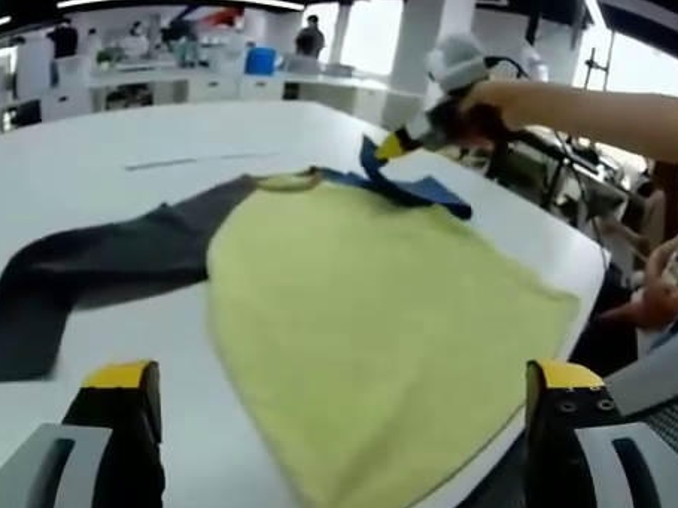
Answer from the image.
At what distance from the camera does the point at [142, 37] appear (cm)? Depth: 369.6 centimeters.
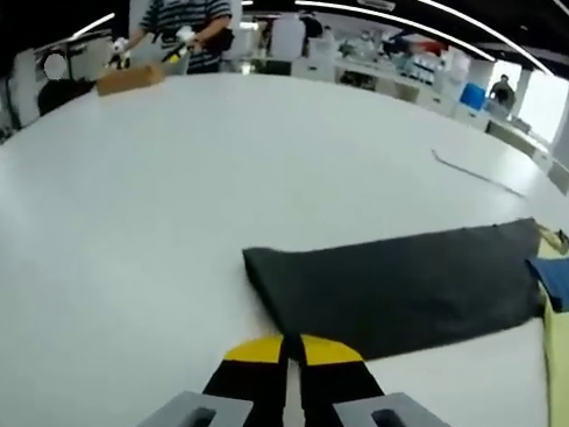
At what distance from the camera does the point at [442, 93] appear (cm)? Depth: 180.2 centimeters.
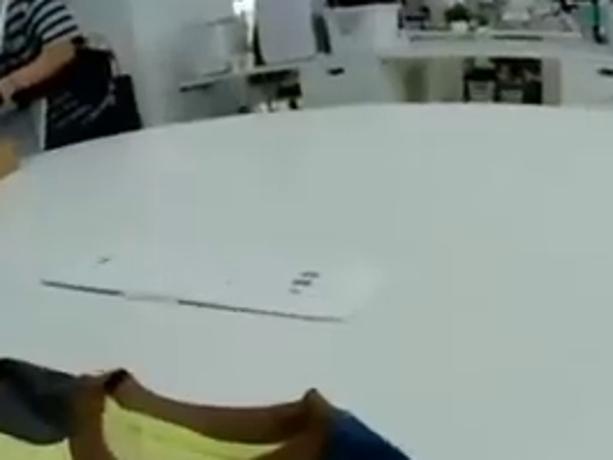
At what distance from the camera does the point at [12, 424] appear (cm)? Depth: 21.4 centimeters.
